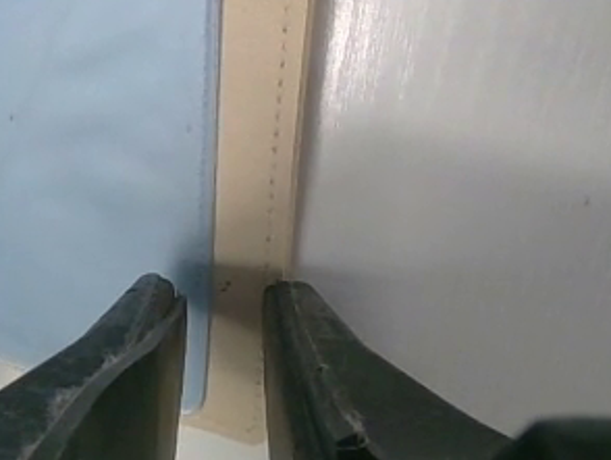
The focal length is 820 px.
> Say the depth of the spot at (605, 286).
around 13.4 centimetres
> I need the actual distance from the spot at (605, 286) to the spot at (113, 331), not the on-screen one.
around 7.8 centimetres
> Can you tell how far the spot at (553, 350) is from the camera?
around 14.1 centimetres
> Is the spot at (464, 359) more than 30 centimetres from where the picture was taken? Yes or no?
no
